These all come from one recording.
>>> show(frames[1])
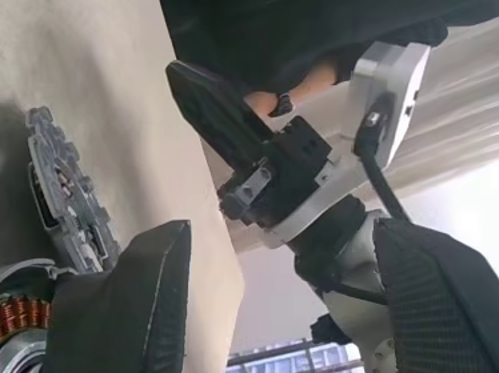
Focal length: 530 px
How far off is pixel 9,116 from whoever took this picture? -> ~8.3 in.
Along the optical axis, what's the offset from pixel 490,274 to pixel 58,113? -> ~7.3 in.
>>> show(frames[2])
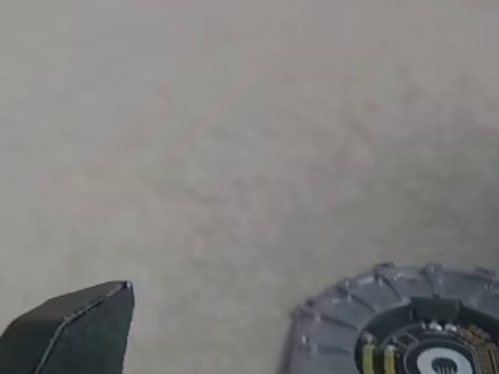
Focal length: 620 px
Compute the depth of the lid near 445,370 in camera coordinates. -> ~6.0 in.
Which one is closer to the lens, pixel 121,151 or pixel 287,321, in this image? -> Pixel 287,321.
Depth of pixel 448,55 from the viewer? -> ~15.0 in.
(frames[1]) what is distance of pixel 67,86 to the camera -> ~11.1 in.
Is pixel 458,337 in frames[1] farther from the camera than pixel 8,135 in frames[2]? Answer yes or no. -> No.
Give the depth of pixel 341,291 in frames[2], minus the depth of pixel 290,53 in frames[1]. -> -27.2 in.
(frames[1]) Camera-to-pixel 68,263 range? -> ~7.4 in.
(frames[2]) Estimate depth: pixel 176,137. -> ~10.3 in.
